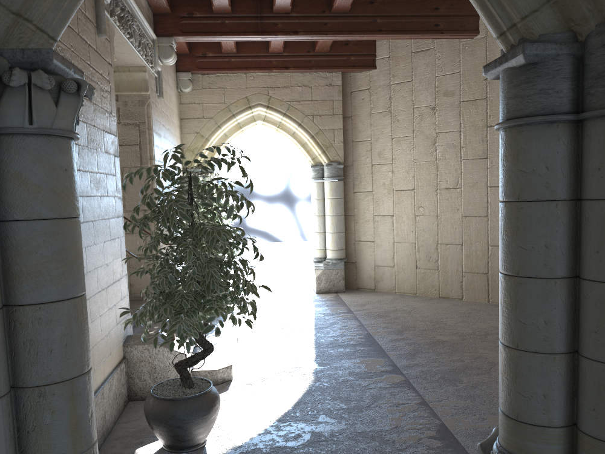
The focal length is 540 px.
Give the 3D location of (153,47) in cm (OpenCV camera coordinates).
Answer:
(-142, -171, 520)

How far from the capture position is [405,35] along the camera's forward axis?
220 inches

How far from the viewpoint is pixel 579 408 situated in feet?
5.23

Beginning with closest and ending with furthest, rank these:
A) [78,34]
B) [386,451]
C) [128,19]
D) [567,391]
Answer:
[567,391], [386,451], [78,34], [128,19]

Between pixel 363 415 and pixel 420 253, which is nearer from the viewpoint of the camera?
pixel 363 415

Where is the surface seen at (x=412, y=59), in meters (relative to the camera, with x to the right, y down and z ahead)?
(1.37, -2.07, 6.73)

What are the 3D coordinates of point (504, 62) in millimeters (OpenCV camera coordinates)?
(615, -500, 1651)

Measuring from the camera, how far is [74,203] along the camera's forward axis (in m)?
1.57

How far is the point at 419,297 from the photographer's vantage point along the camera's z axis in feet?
22.2

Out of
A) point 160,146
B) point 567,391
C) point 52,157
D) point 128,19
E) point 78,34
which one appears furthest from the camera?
point 160,146

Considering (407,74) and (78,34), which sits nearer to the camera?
(78,34)

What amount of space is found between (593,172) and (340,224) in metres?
5.74

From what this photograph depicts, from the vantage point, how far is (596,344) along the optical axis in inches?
60.0

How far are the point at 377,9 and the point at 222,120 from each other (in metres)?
2.49

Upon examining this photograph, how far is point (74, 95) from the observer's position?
155 cm

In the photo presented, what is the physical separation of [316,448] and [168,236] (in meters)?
1.37

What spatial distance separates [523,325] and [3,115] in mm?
1599

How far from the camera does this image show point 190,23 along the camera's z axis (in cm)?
539

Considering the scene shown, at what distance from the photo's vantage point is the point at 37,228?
1469mm

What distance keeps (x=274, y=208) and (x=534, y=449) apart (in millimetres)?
7562

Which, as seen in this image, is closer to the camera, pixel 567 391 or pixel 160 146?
pixel 567 391

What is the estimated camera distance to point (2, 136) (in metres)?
1.43

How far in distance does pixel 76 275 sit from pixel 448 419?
2.36 meters
